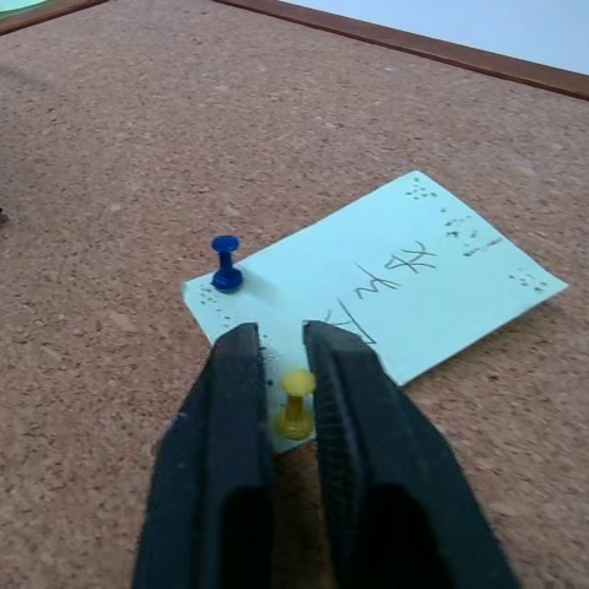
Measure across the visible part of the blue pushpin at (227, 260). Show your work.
Actual size ≈ 1.4 cm
Edges: (227, 236), (227, 292)
Size in pixels = 292 - 236 = 56 px
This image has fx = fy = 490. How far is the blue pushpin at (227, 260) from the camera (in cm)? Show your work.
Distance from the camera = focal length × actual size / size in pixels = 490 × 1.4 / 56 = 12.2 cm
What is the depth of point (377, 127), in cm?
17.5
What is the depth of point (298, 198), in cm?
14.8
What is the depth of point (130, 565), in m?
0.08
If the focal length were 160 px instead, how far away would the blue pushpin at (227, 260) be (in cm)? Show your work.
Distance from the camera = focal length × actual size / size in pixels = 160 × 1.4 / 56 = 4.0 cm
